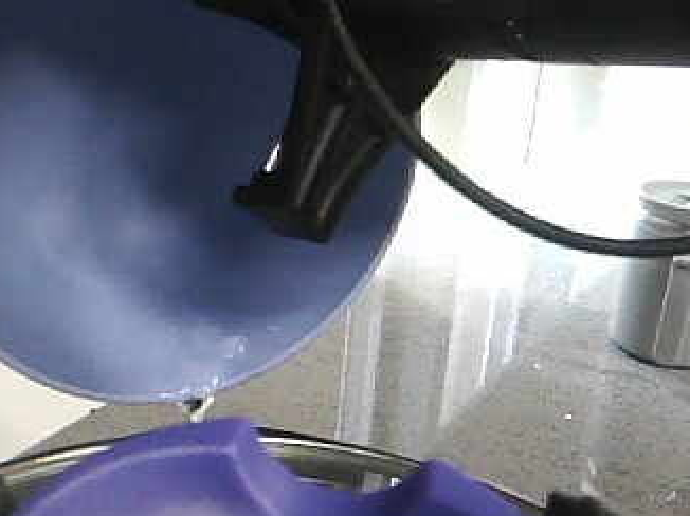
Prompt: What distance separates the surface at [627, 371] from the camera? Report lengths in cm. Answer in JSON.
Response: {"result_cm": 77.9}

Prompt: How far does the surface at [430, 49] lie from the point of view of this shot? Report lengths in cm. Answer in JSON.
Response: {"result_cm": 24.2}

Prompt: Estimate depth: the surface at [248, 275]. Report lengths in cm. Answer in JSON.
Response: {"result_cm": 33.3}

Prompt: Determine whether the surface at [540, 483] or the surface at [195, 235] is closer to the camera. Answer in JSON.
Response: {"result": "surface at [195, 235]"}

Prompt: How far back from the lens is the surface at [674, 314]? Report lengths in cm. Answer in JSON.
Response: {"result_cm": 76.7}

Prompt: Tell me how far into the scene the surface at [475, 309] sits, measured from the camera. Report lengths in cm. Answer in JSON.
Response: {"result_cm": 85.7}

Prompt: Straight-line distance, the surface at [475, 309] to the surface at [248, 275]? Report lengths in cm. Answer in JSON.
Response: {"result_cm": 54.3}

